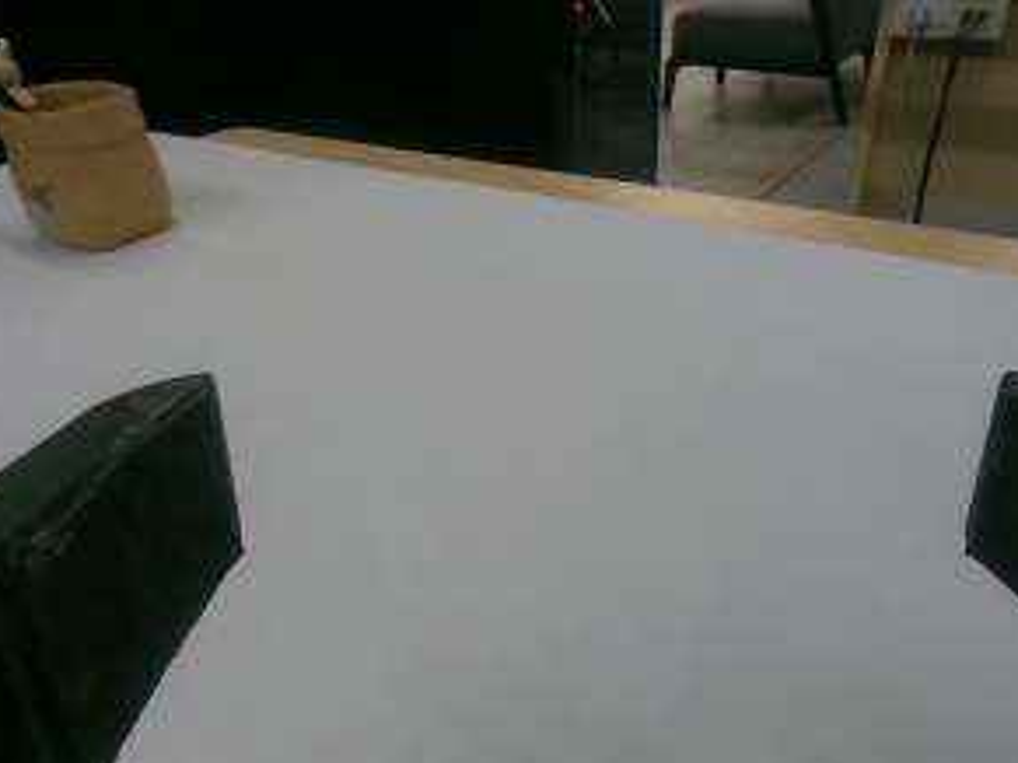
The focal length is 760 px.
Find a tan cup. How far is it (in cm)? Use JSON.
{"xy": [78, 148], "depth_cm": 40.2}
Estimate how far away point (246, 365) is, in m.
0.32
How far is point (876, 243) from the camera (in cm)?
43.5
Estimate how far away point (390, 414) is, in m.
0.28
